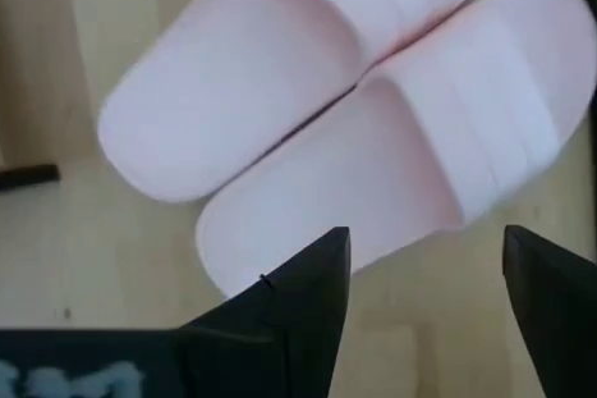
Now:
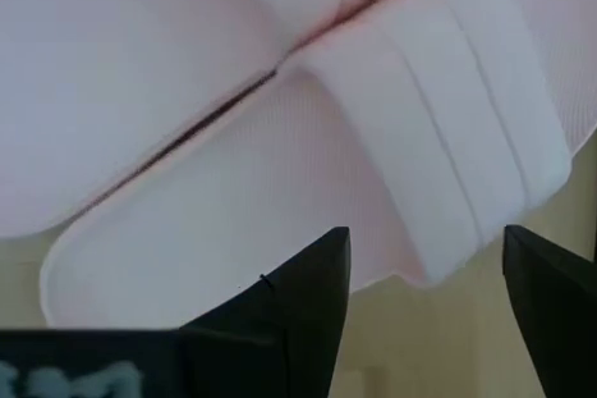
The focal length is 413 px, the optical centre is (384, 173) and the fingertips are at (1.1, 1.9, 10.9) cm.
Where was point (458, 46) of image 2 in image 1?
[478, 65]
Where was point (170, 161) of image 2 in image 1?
[286, 148]
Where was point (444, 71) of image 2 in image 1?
[470, 80]
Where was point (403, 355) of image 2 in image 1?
[444, 311]
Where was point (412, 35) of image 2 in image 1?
[448, 56]
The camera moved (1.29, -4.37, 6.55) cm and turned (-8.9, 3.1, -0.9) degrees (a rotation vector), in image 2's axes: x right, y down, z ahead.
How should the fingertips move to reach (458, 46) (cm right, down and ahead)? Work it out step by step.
Match in image 1: (478, 65)
Lens distortion: small
With the camera's turn undone = (478, 65) rotated by (8.9, -3.1, 0.9) degrees = (461, -4)
Disparity in y = -4 − 46 = -50 px
Pixels from centre = -4 − 173 = -177 px
Depth = (focal length × move down − pixels from centre × move ahead) / disparity = (413 × (-4.37) − (-177) × 6.55) / (-50) = (-1804.81 − (-1159.35)) / (-50) = -645.46 / (-50) = 12.9 cm
Right of the camera = (x − centre x) × depth / focal length = (458 − 384) × 12.9 / 413 = 2.3 cm
Down from the camera = (y − centre y) × depth / focal length = (46 − 173) × 12.9 / 413 = -4.0 cm
From the fingertips = (right, down, depth) − fingertips = (2.3, -4.0, 12.9) − (1.1, 1.9, 10.9) = (1.2, -5.9, 2.0) cm
Between the fingers? no
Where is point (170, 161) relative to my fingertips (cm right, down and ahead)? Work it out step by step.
Match in image 1: (286, 148)
Lens distortion: small
With the camera's turn undone = (286, 148) rotated by (8.9, -3.1, 0.9) degrees = (260, 80)
Disparity in x = 260 − 170 = 90 px
Pixels from centre = 260 − 384 = -124 px
Depth = (focal length × move right − pixels from centre × move ahead) / disparity = (413 × 1.29 − (-124) × 6.55) / 90 = (532.77 − (-812.2)) / 90 = 1344.97 / 90 = 14.9 cm
Right of the camera = (x − centre x) × depth / focal length = (170 − 384) × 14.9 / 413 = -7.7 cm
Down from the camera = (y − centre y) × depth / focal length = (161 − 173) × 14.9 / 413 = -0.4 cm
From the fingertips = (right, down, depth) − fingertips = (-7.7, -0.4, 14.9) − (1.1, 1.9, 10.9) = (-8.8, -2.3, 4.0) cm
Between the fingers? no
